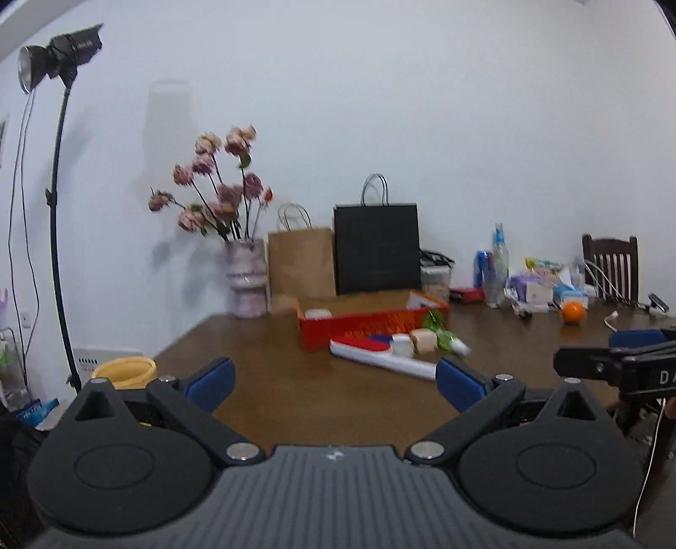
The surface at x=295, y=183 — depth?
99.4 cm
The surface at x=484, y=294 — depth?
95.0 cm
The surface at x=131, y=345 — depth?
104.0 cm
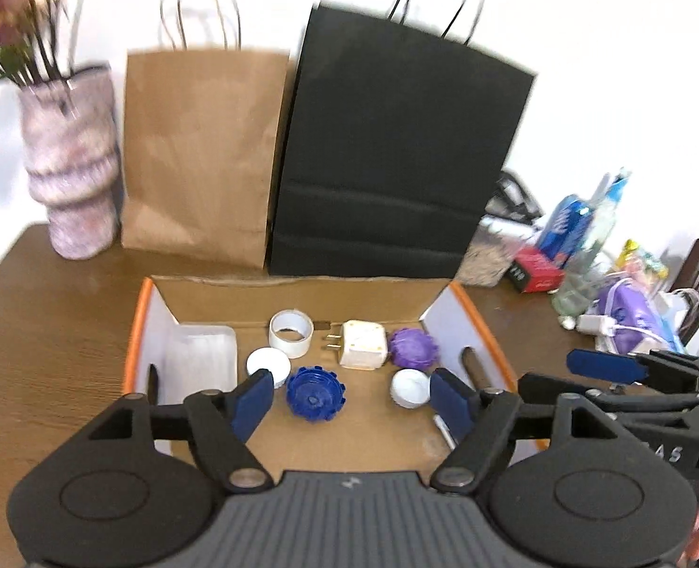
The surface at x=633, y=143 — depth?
47.2 cm
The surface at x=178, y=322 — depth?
33.2 cm
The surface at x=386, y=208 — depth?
40.0 cm
